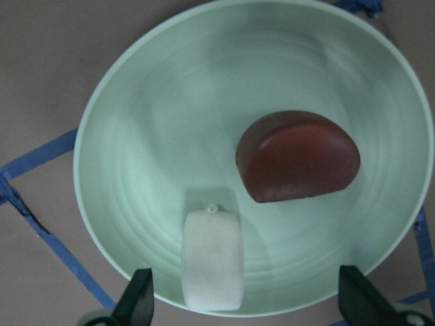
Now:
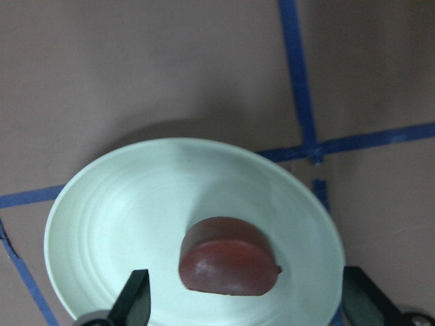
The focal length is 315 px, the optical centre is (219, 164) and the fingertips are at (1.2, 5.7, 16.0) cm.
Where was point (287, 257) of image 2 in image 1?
[362, 144]
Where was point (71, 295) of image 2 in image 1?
[121, 255]
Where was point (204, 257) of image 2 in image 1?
[268, 157]
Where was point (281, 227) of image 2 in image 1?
[346, 110]
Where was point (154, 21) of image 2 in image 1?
out of view
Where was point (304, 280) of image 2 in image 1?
[385, 169]
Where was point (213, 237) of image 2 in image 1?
[273, 130]
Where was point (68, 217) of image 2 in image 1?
[95, 163]
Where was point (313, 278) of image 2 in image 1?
[396, 161]
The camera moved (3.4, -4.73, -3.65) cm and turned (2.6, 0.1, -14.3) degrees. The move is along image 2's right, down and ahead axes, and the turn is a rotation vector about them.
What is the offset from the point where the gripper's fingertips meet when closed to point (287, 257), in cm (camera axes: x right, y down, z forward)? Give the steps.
Match in image 1: (362, 144)
Lens distortion: small
Without the rotation = (362, 144) rotated by (-2.6, -0.1, 14.3) degrees = (360, 194)
Disparity in x = 360 - 287 = 73 px
Pixels from centre = 360 - 219 = 141 px
Depth = (focal length * move right - pixels from centre * move ahead) / disparity = (315 * 3.4 - 141 * (-3.65)) / 73 = (1071 - (-514.65)) / 73 = 1585.65 / 73 = 21.7 cm
Right of the camera = (x - centre x) * depth / focal length = (287 - 219) * 21.7 / 315 = 4.7 cm
Down from the camera = (y - centre y) * depth / focal length = (257 - 164) * 21.7 / 315 = 6.4 cm
From the fingertips = (right, down, depth) - fingertips = (4.7, 6.4, 21.7) - (1.2, 5.7, 16.0) = (3.5, 0.7, 5.7) cm
Between the fingers? no
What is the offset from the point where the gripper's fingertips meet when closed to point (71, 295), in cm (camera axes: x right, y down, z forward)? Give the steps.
Match in image 1: (121, 255)
Lens distortion: small
Without the rotation = (121, 255) rotated by (-2.6, -0.1, 14.3) degrees = (98, 243)
Disparity in y = 243 - 295 = -52 px
Pixels from centre = 243 - 164 = 79 px
Depth = (focal length * move down - pixels from centre * move ahead) / disparity = (315 * (-4.73) - 79 * (-3.65)) / (-52) = (-1489.95 - (-288.35)) / (-52) = -1201.6 / (-52) = 23.1 cm
Right of the camera = (x - centre x) * depth / focal length = (71 - 219) * 23.1 / 315 = -10.9 cm
Down from the camera = (y - centre y) * depth / focal length = (295 - 164) * 23.1 / 315 = 9.6 cm
From the fingertips = (right, down, depth) - fingertips = (-10.9, 9.6, 23.1) - (1.2, 5.7, 16.0) = (-12.1, 3.9, 7.1) cm
Between the fingers? no
